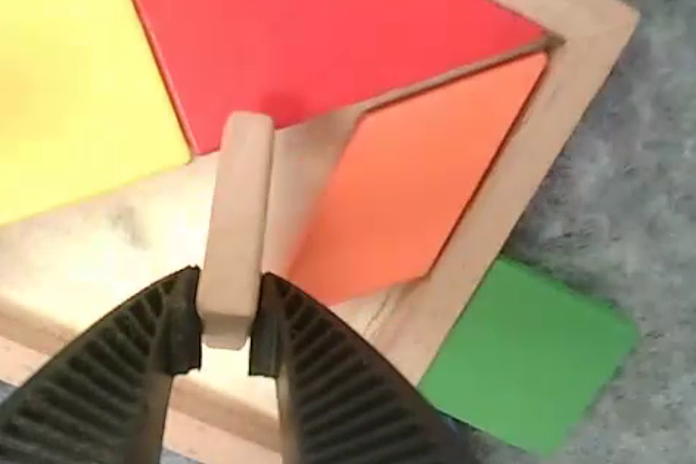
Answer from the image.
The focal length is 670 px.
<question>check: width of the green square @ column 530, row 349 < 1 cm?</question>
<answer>no</answer>
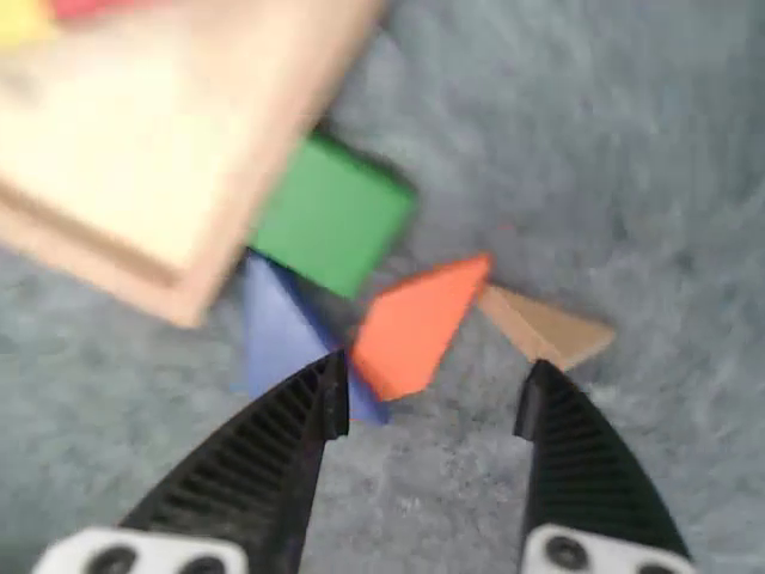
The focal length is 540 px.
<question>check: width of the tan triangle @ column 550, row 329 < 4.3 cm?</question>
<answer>yes</answer>
